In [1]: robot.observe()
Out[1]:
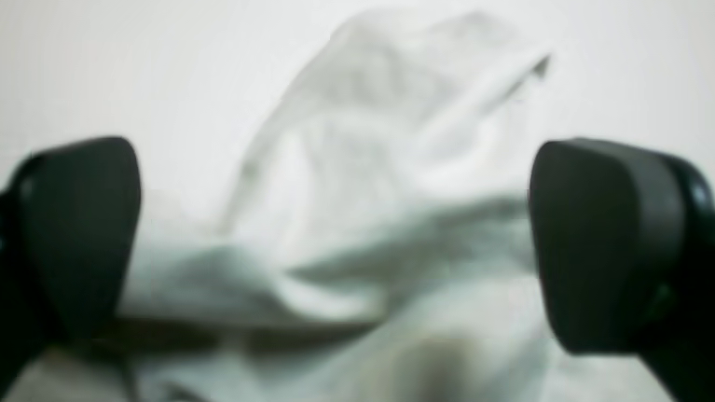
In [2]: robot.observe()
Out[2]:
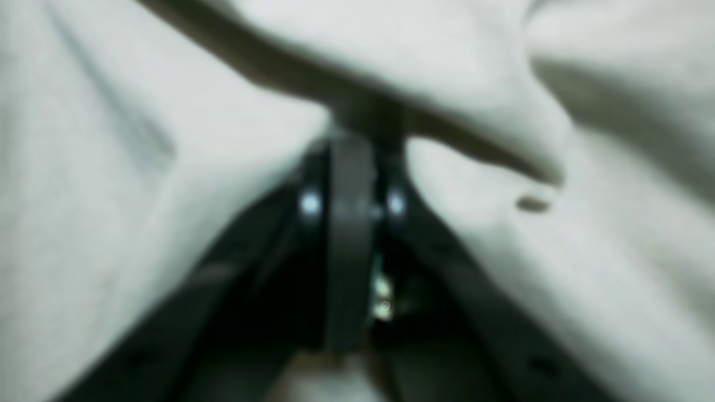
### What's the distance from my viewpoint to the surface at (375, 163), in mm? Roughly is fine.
Looking through the camera, the surface at (375, 163) is about 105 mm away.

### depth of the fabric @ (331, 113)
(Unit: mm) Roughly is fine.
In camera coordinates, the fabric @ (331, 113) has a depth of 124 mm.

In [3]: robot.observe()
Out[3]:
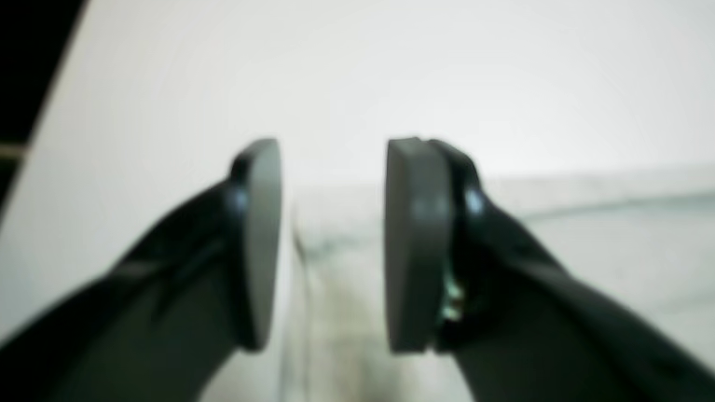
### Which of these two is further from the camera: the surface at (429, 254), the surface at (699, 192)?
In this photo, of the surface at (429, 254) and the surface at (699, 192), the more distant one is the surface at (699, 192).

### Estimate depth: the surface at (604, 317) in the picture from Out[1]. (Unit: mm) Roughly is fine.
The camera is separated from the surface at (604, 317) in the picture from Out[1] by 76 mm.

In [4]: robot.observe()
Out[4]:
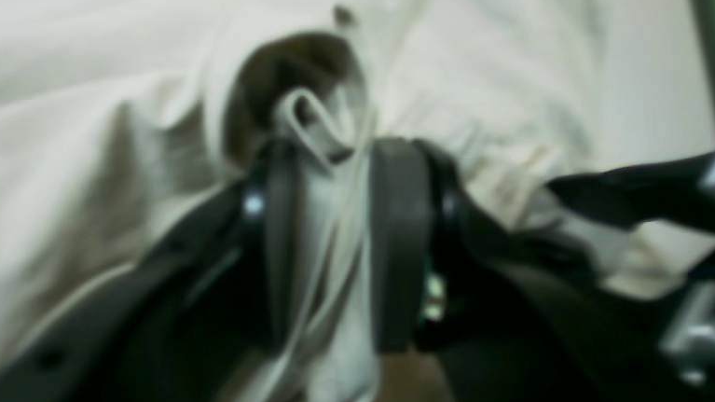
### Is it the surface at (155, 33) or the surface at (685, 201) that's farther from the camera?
Looking at the surface at (155, 33) and the surface at (685, 201), the one further back is the surface at (685, 201).

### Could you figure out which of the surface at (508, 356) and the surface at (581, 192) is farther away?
Comparing the surface at (581, 192) and the surface at (508, 356), the more distant object is the surface at (581, 192).

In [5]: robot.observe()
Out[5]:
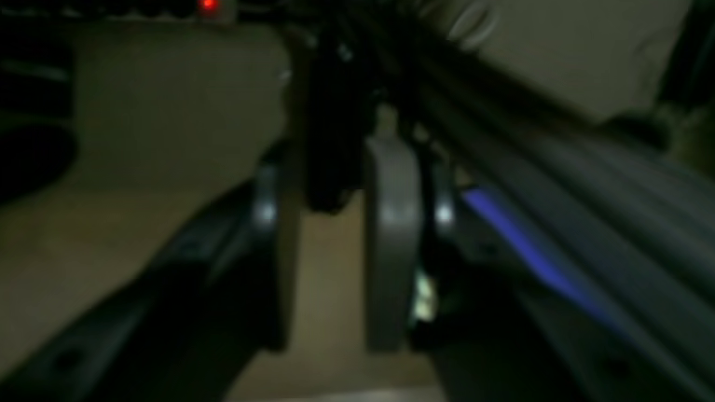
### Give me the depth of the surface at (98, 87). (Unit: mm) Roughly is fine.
In camera coordinates, the surface at (98, 87) has a depth of 794 mm.

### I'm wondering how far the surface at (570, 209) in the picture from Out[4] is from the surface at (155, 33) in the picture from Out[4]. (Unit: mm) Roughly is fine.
The estimated distance from the surface at (570, 209) in the picture from Out[4] to the surface at (155, 33) in the picture from Out[4] is 185 mm.

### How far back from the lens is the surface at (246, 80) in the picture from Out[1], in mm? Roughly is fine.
The distance from the camera to the surface at (246, 80) in the picture from Out[1] is 267 mm.

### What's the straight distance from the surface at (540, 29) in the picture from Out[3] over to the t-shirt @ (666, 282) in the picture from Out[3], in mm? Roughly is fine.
A straight line from the surface at (540, 29) in the picture from Out[3] to the t-shirt @ (666, 282) in the picture from Out[3] would be 110 mm long.

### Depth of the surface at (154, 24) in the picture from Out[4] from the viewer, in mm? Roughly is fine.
The depth of the surface at (154, 24) in the picture from Out[4] is 165 mm.

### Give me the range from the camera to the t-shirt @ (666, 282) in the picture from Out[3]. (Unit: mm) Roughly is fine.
The camera is separated from the t-shirt @ (666, 282) in the picture from Out[3] by 171 mm.

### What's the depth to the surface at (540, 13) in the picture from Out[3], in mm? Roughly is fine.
Looking through the camera, the surface at (540, 13) in the picture from Out[3] is about 217 mm away.

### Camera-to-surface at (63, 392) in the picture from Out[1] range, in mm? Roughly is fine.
The surface at (63, 392) in the picture from Out[1] has a depth from the camera of 202 mm.

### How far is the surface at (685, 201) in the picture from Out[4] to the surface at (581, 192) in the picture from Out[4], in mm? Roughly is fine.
The distance of the surface at (685, 201) in the picture from Out[4] from the surface at (581, 192) in the picture from Out[4] is about 38 mm.

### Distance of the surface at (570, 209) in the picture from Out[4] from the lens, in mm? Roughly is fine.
Seen from the camera, the surface at (570, 209) in the picture from Out[4] lies at a depth of 232 mm.

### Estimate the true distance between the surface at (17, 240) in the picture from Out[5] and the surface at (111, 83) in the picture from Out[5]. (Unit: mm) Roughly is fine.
The actual distance between the surface at (17, 240) in the picture from Out[5] and the surface at (111, 83) in the picture from Out[5] is close to 350 mm.

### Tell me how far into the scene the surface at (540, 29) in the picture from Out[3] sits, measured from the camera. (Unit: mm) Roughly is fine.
From the lens, the surface at (540, 29) in the picture from Out[3] is about 214 mm away.

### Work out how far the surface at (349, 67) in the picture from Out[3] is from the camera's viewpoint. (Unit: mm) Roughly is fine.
Along the camera's viewing axis, the surface at (349, 67) in the picture from Out[3] is 227 mm out.

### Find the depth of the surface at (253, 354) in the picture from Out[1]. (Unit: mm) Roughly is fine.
In camera coordinates, the surface at (253, 354) in the picture from Out[1] has a depth of 210 mm.

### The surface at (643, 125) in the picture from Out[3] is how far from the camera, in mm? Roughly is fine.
From where the picture was taken, the surface at (643, 125) in the picture from Out[3] is about 191 mm away.

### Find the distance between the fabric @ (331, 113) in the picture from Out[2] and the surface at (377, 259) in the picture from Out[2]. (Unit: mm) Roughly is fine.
In the real scene, the fabric @ (331, 113) in the picture from Out[2] and the surface at (377, 259) in the picture from Out[2] are separated by 42 mm, point to point.

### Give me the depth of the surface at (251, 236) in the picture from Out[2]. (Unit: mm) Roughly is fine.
The scene depth at the surface at (251, 236) in the picture from Out[2] is 89 mm.

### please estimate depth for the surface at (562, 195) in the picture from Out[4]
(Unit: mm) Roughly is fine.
Relative to the camera, the surface at (562, 195) in the picture from Out[4] sits at a depth of 230 mm.

